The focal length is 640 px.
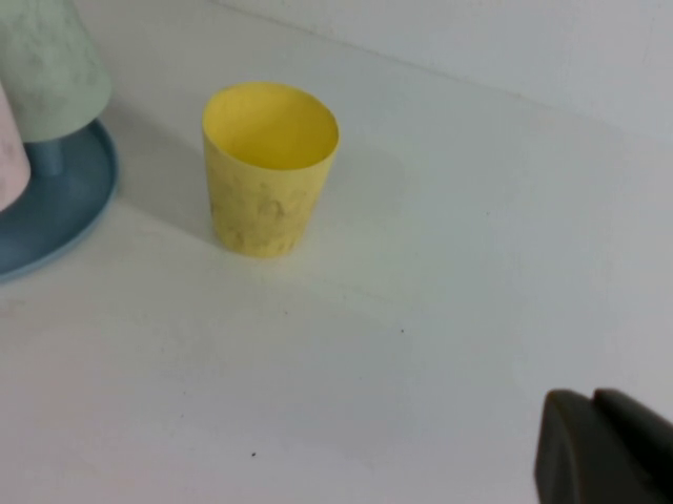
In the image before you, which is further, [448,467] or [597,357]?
[597,357]

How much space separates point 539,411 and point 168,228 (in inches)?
9.71

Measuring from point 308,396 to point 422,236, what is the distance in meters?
0.149

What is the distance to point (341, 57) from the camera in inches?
21.92

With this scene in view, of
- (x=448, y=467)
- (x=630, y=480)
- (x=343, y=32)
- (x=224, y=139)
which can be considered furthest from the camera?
(x=343, y=32)

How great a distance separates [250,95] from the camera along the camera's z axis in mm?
369

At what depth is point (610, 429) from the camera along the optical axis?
9.9 centimetres

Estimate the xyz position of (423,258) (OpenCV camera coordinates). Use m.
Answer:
(0.059, -0.005, 0.423)

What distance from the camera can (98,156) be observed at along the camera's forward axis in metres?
0.418

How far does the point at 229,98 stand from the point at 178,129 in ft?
0.364

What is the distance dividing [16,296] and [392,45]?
375 millimetres

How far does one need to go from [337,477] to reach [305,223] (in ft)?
0.492

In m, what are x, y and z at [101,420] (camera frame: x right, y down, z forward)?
(-0.114, 0.076, 0.314)

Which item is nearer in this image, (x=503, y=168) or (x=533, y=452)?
(x=533, y=452)

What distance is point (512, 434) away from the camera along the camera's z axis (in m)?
0.353

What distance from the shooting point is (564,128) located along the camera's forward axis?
0.550m

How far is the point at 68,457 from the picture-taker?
30.0 cm

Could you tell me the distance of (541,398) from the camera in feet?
1.220

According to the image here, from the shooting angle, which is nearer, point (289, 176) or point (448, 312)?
point (289, 176)

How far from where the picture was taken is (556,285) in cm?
43.1

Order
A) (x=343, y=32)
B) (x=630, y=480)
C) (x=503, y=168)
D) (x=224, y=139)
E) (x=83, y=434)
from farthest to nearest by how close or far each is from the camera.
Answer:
(x=343, y=32), (x=503, y=168), (x=224, y=139), (x=83, y=434), (x=630, y=480)

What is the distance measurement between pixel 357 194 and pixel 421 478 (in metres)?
0.203

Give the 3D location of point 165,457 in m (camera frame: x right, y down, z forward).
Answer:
(-0.081, 0.092, 0.309)
